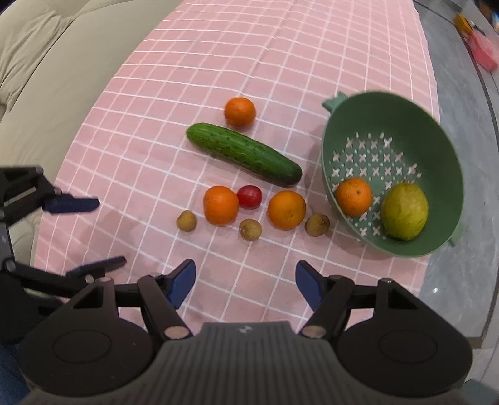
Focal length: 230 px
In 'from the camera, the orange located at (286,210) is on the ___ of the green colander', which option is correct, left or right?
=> Left
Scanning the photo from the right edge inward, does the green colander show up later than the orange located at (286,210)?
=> No
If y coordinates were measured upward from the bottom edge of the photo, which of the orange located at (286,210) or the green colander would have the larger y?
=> The green colander
